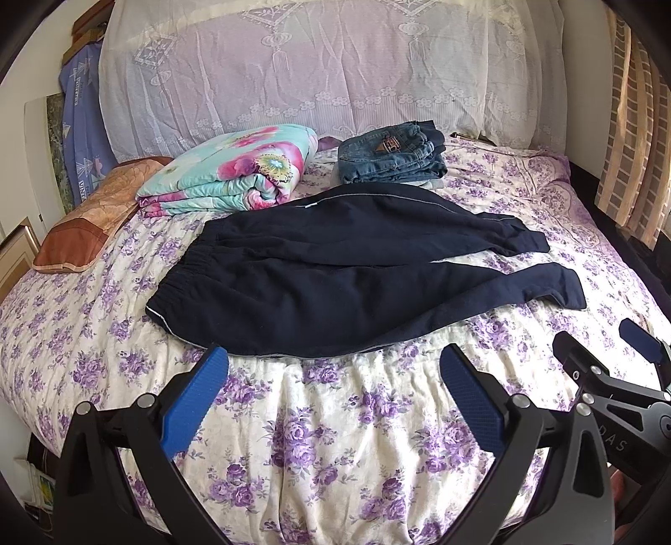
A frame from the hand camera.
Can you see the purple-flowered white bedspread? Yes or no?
Yes
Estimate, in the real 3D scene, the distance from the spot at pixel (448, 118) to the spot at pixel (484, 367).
~0.780 m
